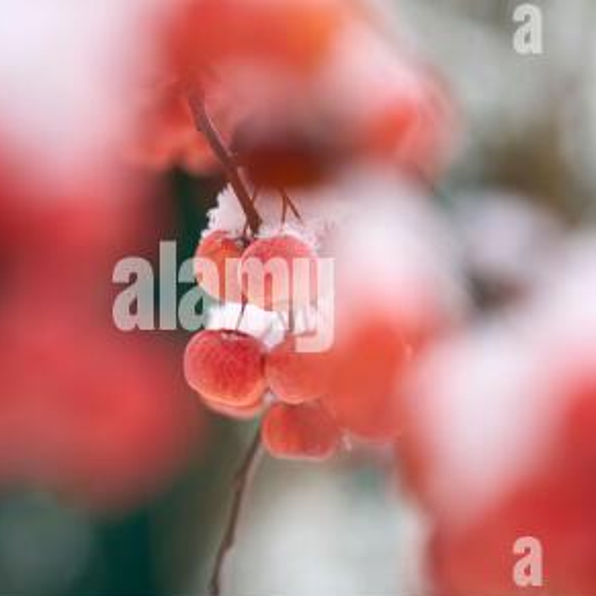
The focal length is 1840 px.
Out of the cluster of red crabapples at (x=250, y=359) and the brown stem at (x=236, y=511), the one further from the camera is the brown stem.
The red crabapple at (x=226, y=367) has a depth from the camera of 40 cm.
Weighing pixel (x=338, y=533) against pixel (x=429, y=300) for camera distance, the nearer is pixel (x=429, y=300).
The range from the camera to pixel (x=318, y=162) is 41 cm.
